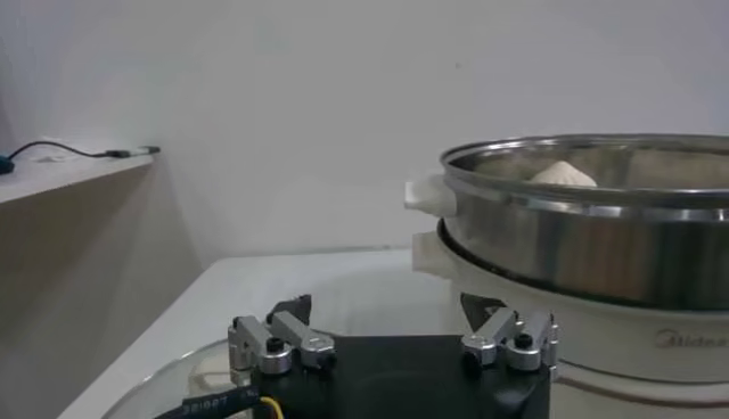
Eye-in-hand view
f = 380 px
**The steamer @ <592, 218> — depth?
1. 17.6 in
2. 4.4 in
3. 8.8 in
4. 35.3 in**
3.

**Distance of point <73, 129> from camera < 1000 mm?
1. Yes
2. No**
1.

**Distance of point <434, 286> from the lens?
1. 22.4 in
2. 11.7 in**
1.

